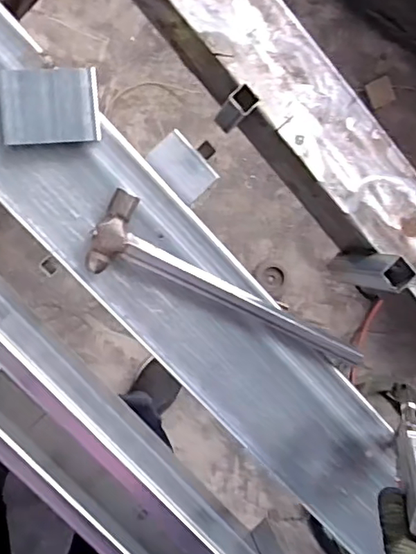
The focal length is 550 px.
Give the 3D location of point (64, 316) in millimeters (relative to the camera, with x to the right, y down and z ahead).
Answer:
(-340, 94, 1296)

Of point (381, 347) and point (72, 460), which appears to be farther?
point (381, 347)

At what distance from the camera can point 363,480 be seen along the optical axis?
27.19 inches

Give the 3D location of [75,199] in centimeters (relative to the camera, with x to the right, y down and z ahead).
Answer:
(-14.8, -8.7, 61.3)

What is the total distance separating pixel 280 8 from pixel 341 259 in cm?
31.2

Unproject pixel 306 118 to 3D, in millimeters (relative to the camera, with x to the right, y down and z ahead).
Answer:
(110, -177, 613)

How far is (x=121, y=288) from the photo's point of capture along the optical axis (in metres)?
0.624

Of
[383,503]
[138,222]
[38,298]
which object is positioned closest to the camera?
[383,503]

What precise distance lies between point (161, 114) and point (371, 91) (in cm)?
51.8

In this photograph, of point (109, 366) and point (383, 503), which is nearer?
point (383, 503)

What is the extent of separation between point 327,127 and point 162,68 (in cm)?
81.2

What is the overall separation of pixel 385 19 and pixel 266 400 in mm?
1104

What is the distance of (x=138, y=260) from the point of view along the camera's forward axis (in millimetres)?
609

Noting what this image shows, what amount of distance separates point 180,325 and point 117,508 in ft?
0.695

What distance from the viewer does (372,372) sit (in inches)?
56.15

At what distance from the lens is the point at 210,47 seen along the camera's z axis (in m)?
0.588

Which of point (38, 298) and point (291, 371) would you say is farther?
point (38, 298)

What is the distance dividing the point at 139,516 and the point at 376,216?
430 mm

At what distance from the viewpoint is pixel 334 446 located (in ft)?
2.249

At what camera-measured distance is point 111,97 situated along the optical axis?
1285 millimetres

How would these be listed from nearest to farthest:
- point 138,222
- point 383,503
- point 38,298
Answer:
1. point 383,503
2. point 138,222
3. point 38,298

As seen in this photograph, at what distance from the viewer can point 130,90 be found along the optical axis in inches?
51.20

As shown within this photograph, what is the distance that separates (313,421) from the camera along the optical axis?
2.224 feet
